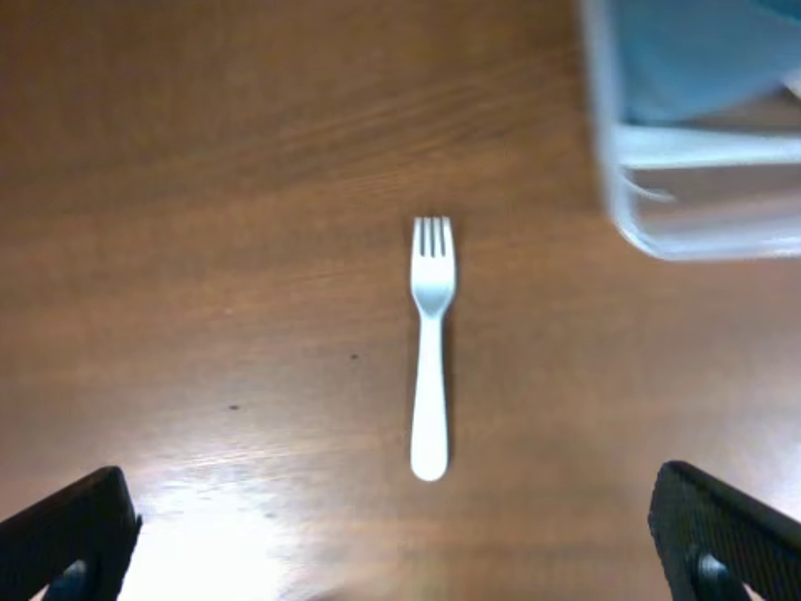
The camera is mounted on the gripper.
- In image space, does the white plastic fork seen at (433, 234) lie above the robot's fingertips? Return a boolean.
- True
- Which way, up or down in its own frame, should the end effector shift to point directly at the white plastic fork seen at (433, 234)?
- Down
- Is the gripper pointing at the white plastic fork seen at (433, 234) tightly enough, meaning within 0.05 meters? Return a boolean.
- True
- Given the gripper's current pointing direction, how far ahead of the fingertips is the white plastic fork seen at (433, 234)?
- 228 millimeters
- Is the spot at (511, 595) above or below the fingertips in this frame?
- Below
